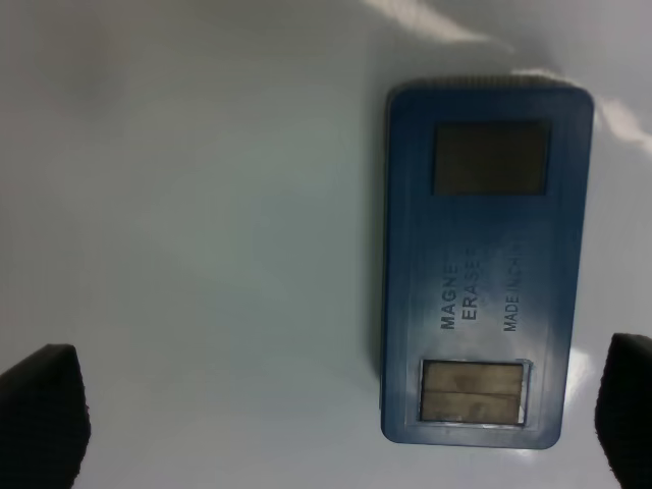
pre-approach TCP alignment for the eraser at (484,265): right by 42 mm; up by 2 mm
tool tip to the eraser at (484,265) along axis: 63 mm
